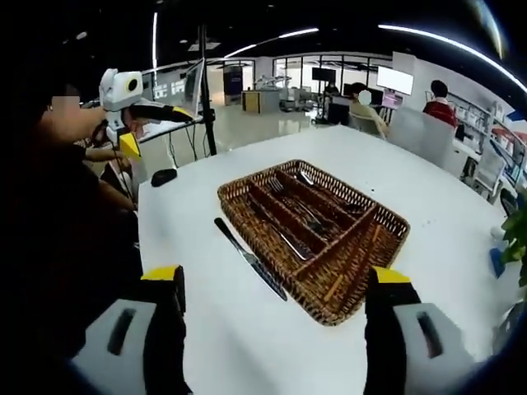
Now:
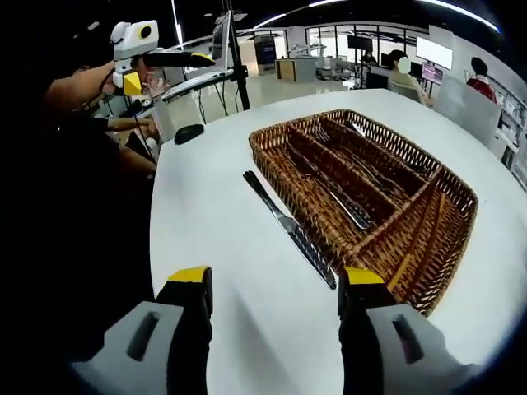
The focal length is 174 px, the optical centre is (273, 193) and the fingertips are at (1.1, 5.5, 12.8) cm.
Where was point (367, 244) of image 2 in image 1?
[304, 270]
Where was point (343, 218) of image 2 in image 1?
[290, 252]
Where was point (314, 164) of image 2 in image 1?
[268, 212]
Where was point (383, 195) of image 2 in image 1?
[316, 235]
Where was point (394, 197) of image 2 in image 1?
[329, 234]
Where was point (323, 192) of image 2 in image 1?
[275, 234]
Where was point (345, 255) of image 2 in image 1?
[288, 278]
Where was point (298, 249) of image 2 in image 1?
[258, 276]
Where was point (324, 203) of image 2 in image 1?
[275, 243]
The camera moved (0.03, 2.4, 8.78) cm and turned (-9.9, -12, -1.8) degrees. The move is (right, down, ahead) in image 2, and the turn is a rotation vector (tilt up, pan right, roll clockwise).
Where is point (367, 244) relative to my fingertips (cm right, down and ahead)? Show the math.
Match in image 1: (304, 270)
Lens distortion: too large to triangulate
Depth ~ 14.2 cm
Right of the camera ~ 8.9 cm
Down from the camera ~ 4.9 cm
From the fingertips = (right, down, depth) - fingertips = (8.9, 4.9, 14.2) - (1.1, 5.5, 12.8) = (7.8, -0.6, 1.4) cm
Between the fingers? no
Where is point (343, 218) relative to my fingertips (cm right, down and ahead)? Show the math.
Match in image 1: (290, 252)
Lens distortion: too large to triangulate
Depth ~ 20.7 cm
Right of the camera ~ 9.0 cm
Down from the camera ~ 3.2 cm
From the fingertips = (right, down, depth) - fingertips = (9.0, 3.2, 20.7) - (1.1, 5.5, 12.8) = (7.9, -2.3, 7.9) cm
Between the fingers? no
